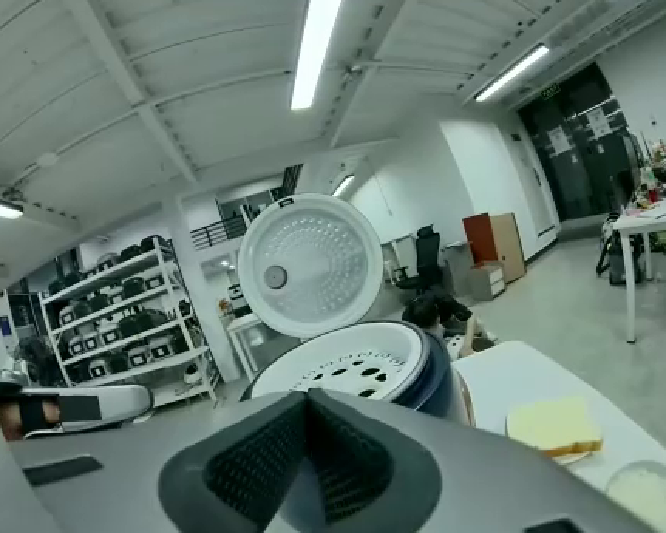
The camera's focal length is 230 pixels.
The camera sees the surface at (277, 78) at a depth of 1.85 metres.
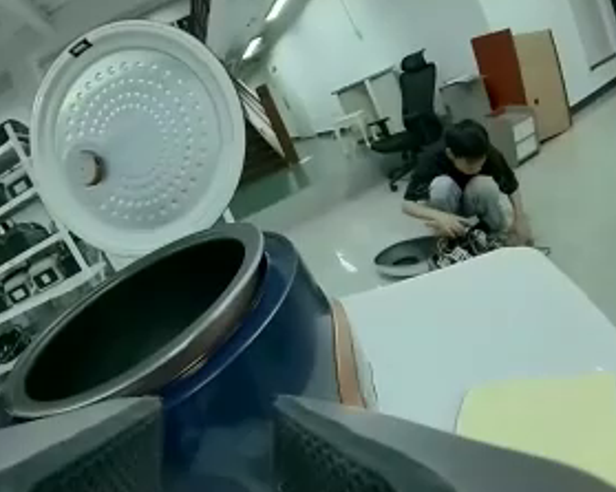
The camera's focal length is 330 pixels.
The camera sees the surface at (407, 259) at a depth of 1.96 metres.
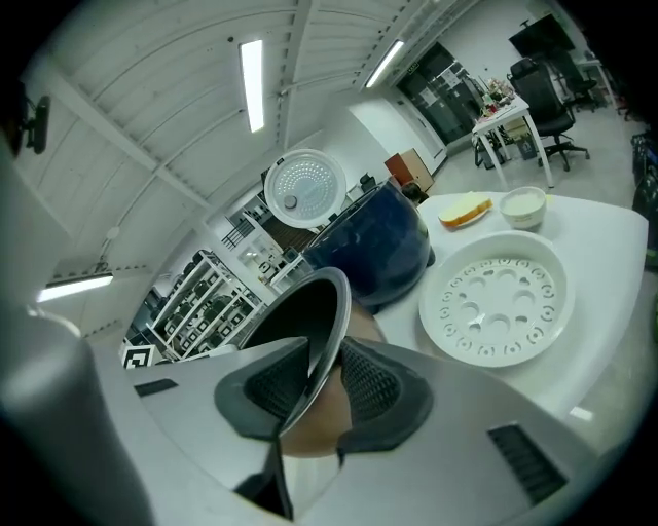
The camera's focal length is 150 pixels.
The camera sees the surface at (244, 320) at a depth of 2.49 metres.
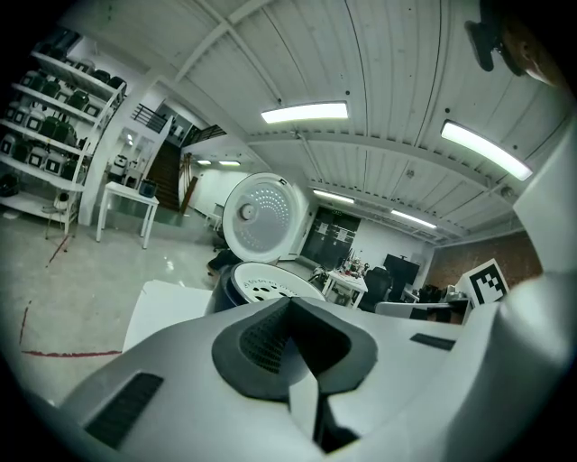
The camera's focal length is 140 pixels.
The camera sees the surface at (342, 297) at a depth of 2.57 metres.
